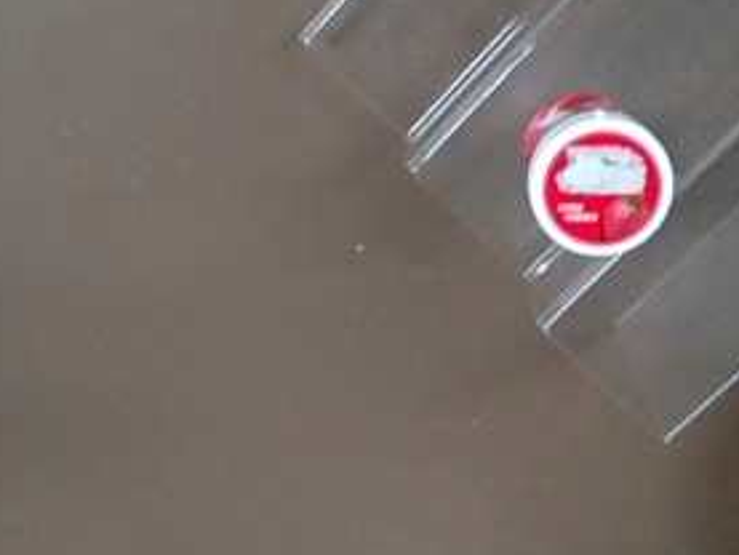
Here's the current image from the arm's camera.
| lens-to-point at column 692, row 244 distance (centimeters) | 44.6 |
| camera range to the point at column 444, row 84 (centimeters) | 54.8 |
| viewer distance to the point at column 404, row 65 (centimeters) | 54.7 |
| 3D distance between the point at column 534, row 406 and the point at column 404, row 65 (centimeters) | 21.2 |
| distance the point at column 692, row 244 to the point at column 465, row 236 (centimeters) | 15.6 |
